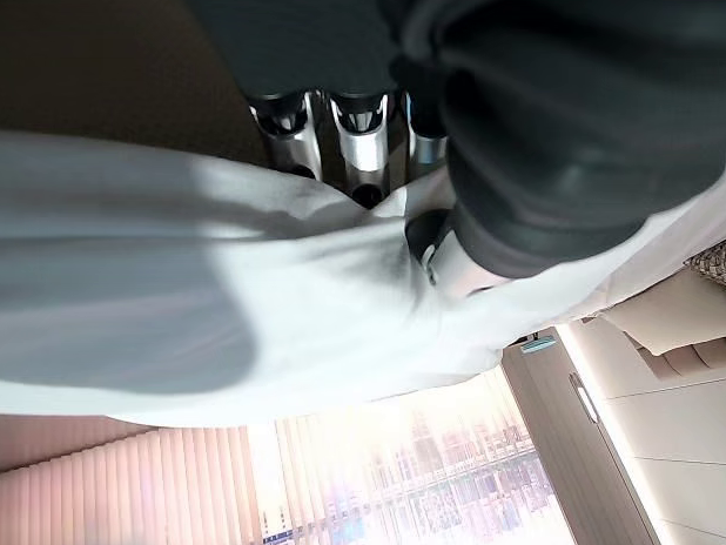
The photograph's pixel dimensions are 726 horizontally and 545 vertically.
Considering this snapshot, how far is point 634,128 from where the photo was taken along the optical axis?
0.351 feet

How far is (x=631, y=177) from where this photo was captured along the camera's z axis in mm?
124

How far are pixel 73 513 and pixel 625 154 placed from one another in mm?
2494

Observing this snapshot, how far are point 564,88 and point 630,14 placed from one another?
0.067 ft

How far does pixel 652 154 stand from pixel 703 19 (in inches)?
1.46

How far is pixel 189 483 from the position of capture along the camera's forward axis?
1.840 m

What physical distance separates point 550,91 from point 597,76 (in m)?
0.012

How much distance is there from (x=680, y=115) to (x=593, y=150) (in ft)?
0.072

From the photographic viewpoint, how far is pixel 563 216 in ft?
0.460

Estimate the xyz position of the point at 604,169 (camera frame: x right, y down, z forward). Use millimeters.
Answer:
(79, -34, 122)

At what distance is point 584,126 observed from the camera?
0.368 feet

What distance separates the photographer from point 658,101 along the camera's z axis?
0.101 metres

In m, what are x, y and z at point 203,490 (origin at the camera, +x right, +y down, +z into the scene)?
(-0.810, 1.111, 1.830)

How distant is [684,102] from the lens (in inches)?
3.96

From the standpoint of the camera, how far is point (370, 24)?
0.137 m

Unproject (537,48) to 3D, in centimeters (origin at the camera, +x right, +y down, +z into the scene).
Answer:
(4.9, -6.2, 10.6)

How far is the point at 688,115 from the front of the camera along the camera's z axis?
0.103 meters
